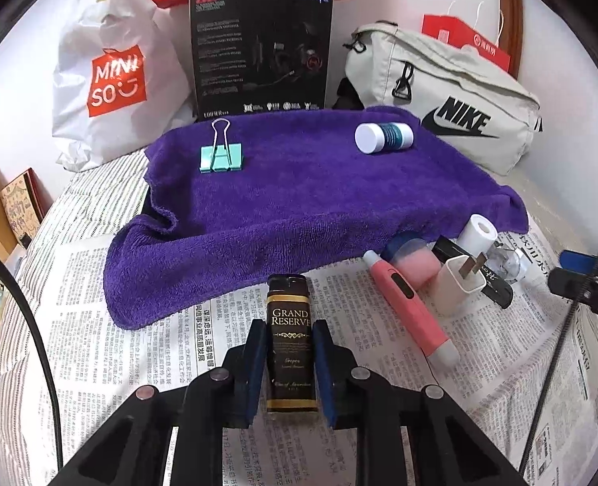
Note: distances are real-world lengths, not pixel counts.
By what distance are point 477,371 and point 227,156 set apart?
267 mm

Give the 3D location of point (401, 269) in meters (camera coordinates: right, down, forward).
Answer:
(0.063, 0.015, 0.141)

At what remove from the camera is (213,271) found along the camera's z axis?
0.414 ft

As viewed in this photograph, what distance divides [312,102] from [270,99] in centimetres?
7.1

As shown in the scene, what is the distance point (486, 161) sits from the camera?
1.038 ft

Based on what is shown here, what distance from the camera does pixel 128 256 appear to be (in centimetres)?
10.8

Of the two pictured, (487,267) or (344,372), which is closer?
(344,372)

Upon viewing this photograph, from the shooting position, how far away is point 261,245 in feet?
0.417

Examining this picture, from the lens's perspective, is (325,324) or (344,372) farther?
(325,324)

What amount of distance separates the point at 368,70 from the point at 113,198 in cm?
41.1

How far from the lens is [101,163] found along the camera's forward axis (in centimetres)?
26.6

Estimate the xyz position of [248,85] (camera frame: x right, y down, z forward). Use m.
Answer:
(-0.075, -0.248, 0.323)

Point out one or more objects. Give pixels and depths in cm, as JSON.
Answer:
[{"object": "teal label", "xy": [389, 135], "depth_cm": 25.5}, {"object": "purple terry towel", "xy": [292, 195], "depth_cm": 19.9}, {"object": "mint-green binder clip", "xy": [221, 155], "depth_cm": 22.3}, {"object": "newspaper", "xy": [104, 331], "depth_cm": 11.0}]

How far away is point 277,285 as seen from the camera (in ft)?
0.435

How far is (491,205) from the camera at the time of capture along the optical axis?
172 millimetres

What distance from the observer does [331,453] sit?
78 millimetres

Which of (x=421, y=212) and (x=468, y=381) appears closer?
(x=468, y=381)

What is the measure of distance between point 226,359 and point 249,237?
6.2 centimetres
